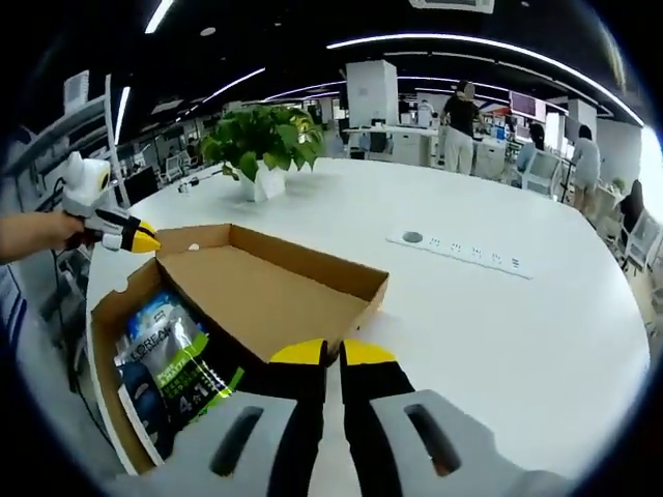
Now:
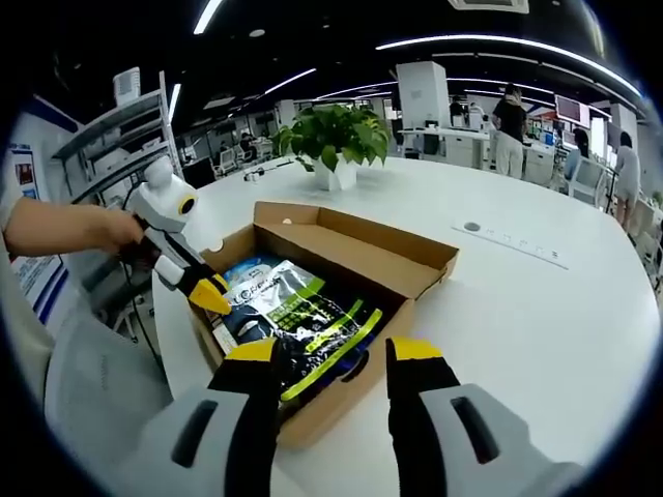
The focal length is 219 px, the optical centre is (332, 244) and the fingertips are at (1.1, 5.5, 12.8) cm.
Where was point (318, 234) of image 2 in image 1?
[227, 261]
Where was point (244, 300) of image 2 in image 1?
[140, 356]
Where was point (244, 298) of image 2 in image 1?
[140, 354]
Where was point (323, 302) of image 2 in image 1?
[205, 368]
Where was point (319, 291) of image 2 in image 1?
[202, 352]
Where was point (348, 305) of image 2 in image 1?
[228, 376]
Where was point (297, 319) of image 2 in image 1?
[180, 387]
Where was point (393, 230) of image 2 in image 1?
[311, 252]
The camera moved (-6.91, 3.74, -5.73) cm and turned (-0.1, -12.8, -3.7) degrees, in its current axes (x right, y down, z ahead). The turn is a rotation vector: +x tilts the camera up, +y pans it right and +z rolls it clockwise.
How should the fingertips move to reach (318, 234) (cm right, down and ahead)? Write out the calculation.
Match in image 1: (227, 261)
Lens distortion: too large to triangulate
Estimated depth: about 38.1 cm
Right of the camera = (x - centre x) * depth / focal length = (318 - 332) * 38.1 / 219 = -2.4 cm
Down from the camera = (y - centre y) * depth / focal length = (234 - 244) * 38.1 / 219 = -1.7 cm
From the fingertips = (right, down, depth) - fingertips = (-2.4, -1.7, 38.1) - (1.1, 5.5, 12.8) = (-3.5, -7.2, 25.3) cm
If I closed now, would that point be between the fingertips? no
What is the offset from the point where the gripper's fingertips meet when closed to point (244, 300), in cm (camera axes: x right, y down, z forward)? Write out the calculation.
Match in image 1: (140, 356)
Lens distortion: too large to triangulate
Estimated depth: about 23.3 cm
Right of the camera: about -10.2 cm
Down from the camera: about 6.5 cm
From the fingertips = (right, down, depth) - fingertips = (-10.2, 6.5, 23.3) - (1.1, 5.5, 12.8) = (-11.3, 1.0, 10.5) cm
If I closed now, would that point be between the fingertips? no
